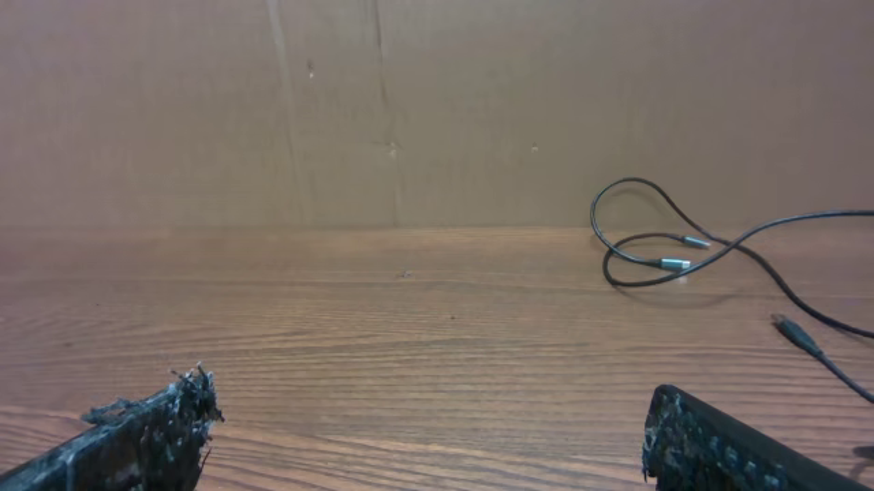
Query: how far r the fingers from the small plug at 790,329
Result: 17 inches
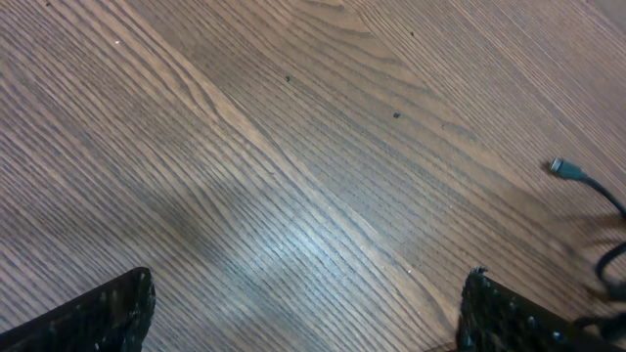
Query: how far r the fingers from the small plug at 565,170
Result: 11 inches
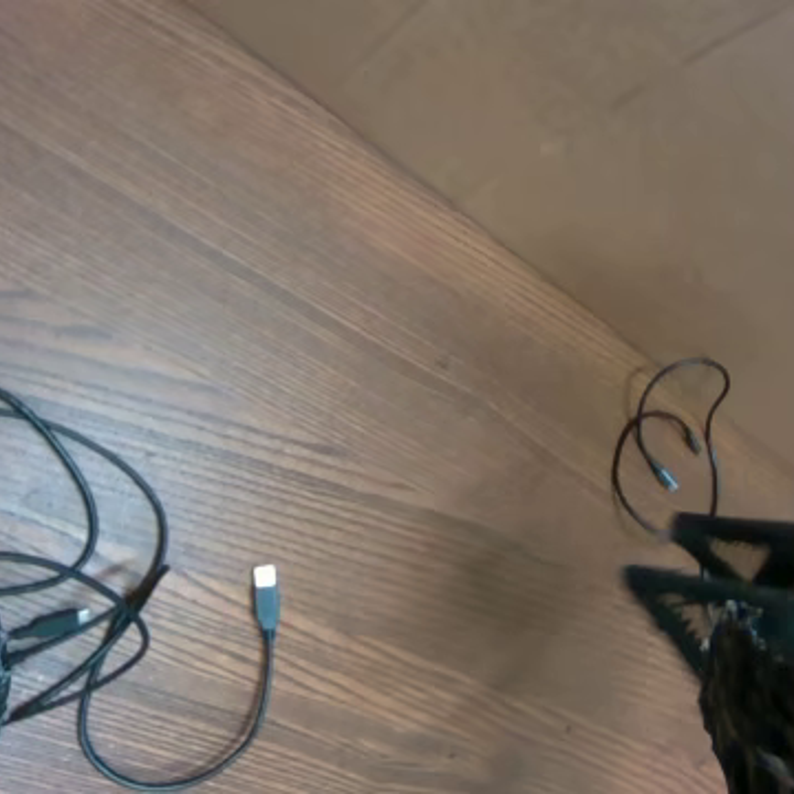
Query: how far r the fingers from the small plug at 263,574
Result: 16 inches
